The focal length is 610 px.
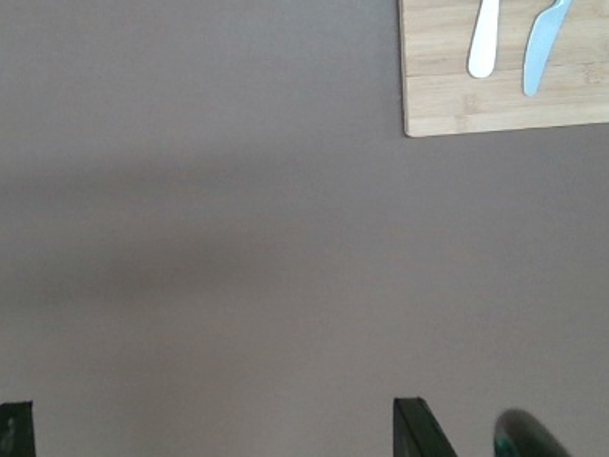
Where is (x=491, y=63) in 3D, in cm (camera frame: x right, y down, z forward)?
(16.7, -14.8, 55.2)

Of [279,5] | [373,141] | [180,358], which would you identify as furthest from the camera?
[180,358]

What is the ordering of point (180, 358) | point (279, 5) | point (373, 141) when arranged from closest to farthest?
1. point (279, 5)
2. point (373, 141)
3. point (180, 358)

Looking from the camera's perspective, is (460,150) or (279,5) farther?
(460,150)

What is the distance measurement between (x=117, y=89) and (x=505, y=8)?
359 millimetres

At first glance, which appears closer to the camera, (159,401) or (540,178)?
(540,178)

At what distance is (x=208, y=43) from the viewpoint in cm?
54.4

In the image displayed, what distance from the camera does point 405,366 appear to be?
633mm

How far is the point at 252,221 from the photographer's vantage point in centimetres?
58.8

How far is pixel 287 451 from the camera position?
0.652m

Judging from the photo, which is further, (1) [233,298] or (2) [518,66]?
(1) [233,298]

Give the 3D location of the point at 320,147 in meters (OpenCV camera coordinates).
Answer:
(0.014, -0.077, 0.573)

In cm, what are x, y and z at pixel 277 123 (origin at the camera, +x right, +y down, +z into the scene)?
(-2.5, -9.8, 56.6)

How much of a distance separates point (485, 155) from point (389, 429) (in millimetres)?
295

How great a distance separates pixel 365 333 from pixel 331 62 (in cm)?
26.7

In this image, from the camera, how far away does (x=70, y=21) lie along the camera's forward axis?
532mm

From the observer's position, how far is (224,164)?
0.573 metres

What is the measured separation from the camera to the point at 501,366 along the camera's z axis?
63.8 centimetres

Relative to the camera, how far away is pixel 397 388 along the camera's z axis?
25.16 inches

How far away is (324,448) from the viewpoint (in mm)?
653

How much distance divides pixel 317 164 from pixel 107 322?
0.862 feet

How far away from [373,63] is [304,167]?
0.377ft

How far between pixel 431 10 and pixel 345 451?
446 mm
